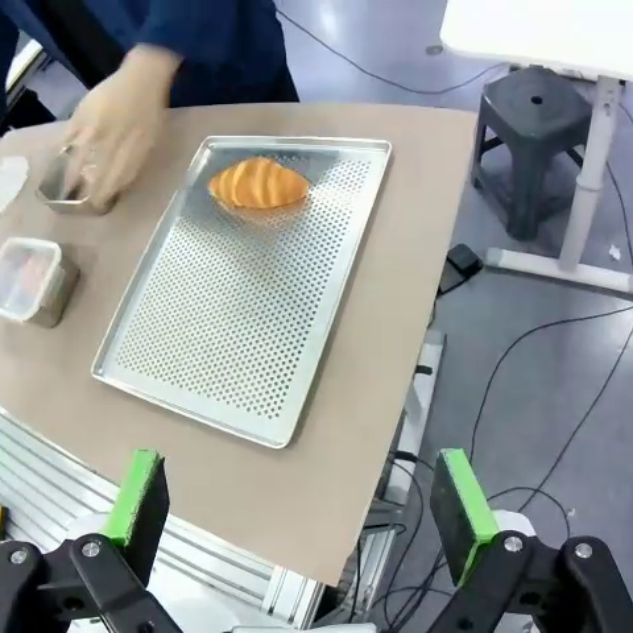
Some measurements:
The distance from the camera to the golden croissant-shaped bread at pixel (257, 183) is 58.8 centimeters.
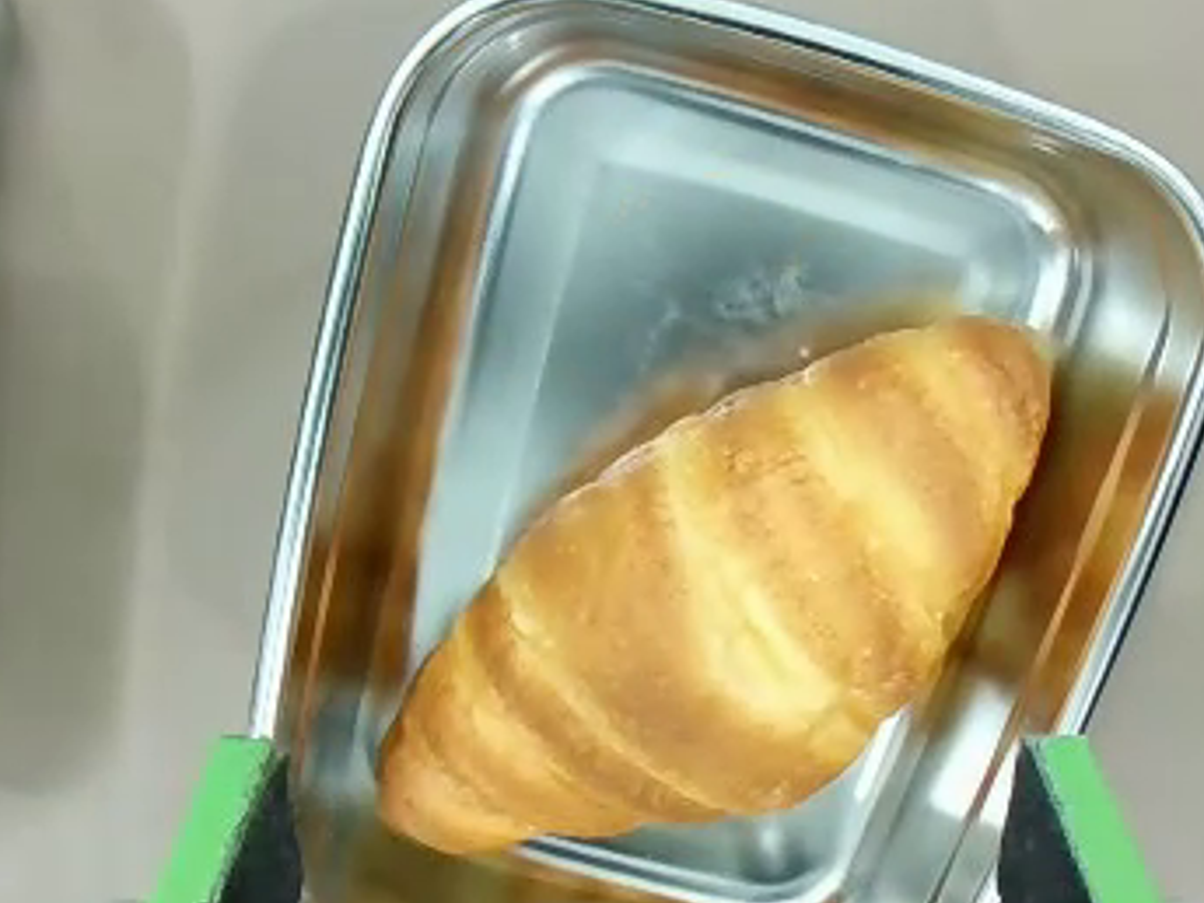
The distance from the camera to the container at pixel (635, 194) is 22.5 centimeters.
